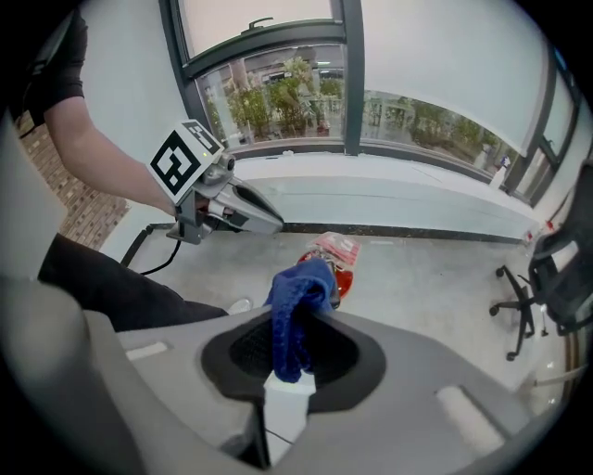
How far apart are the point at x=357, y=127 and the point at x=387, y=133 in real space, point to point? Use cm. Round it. approx. 25 cm
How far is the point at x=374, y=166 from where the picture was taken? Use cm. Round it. approx. 61 cm
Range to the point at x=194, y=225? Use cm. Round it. approx. 15 cm
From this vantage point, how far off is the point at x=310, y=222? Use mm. approx. 809 mm
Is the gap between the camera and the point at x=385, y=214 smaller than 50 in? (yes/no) yes
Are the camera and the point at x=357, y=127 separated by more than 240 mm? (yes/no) yes
